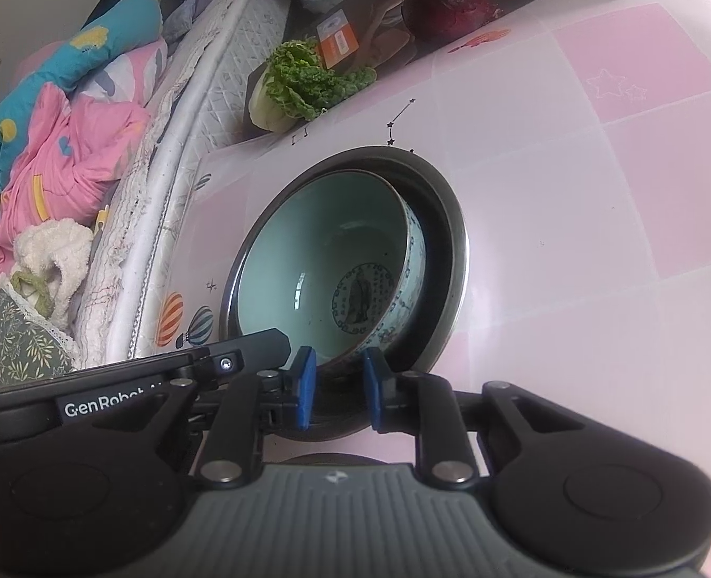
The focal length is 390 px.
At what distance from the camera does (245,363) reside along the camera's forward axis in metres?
0.15

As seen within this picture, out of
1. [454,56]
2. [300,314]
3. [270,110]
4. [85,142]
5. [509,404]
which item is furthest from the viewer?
[85,142]

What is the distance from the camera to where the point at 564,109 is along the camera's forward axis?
202 millimetres

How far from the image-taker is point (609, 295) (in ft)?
0.53

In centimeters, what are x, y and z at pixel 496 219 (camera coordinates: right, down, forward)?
(8.0, -3.8, 21.1)

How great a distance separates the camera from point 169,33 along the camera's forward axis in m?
0.97

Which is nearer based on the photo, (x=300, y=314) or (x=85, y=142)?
(x=300, y=314)

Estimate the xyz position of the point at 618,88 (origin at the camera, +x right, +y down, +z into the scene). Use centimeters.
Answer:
(16.5, -12.0, 18.1)

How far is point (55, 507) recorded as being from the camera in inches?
1.50

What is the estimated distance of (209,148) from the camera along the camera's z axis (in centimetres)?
70.0

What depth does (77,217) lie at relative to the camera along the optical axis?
612 mm

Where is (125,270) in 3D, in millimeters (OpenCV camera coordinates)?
(-324, -22, 490)

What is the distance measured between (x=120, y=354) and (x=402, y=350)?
1.458 feet

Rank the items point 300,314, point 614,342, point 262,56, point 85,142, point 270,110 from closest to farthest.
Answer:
point 614,342, point 300,314, point 270,110, point 85,142, point 262,56

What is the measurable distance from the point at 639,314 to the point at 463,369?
0.308 feet

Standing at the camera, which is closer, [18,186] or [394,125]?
[394,125]

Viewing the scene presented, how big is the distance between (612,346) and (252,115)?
1.520 ft

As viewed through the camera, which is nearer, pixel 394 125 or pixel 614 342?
pixel 614 342

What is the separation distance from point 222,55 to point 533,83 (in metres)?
0.80

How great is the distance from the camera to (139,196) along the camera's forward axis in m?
0.54

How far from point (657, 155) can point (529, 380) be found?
0.14m

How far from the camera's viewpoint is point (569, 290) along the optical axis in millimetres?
174

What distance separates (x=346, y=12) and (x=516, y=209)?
548 mm
